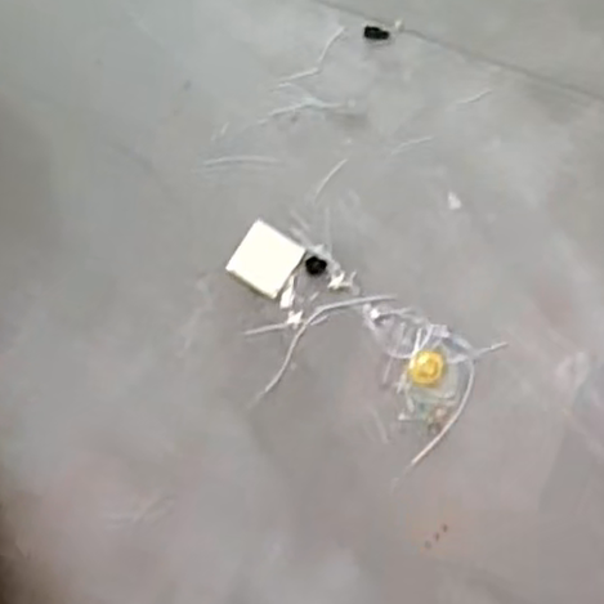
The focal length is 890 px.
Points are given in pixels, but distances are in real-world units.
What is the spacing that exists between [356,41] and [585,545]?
1.077 feet

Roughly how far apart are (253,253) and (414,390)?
0.414 ft

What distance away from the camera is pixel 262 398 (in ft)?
1.75

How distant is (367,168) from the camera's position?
0.53m

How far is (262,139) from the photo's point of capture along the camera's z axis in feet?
1.74

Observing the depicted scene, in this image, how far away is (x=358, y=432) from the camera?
538 mm

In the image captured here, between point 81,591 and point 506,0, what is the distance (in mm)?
439

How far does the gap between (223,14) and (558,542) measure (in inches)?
14.60

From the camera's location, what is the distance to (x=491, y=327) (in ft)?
1.76

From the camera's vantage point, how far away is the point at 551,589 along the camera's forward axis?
21.28 inches

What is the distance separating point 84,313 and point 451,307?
0.727ft

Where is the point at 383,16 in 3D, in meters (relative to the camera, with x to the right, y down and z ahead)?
(0.049, -0.172, 0.532)

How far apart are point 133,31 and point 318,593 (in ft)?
1.16

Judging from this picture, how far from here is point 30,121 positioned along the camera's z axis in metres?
0.53

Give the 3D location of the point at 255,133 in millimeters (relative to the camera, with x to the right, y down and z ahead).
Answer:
(-28, -102, 531)

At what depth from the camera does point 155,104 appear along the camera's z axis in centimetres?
53.3

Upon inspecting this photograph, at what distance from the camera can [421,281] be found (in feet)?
1.75

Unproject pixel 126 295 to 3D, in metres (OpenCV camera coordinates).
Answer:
(-0.107, -0.004, 0.539)
